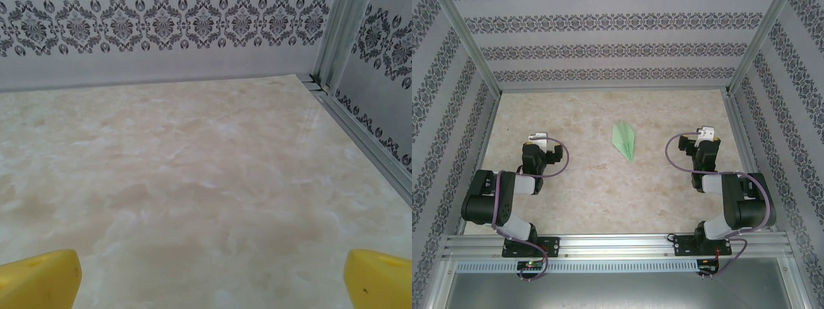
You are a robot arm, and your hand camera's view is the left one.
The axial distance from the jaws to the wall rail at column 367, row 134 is 12.3 in.
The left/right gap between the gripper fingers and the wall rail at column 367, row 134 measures 9.2 in to the right.
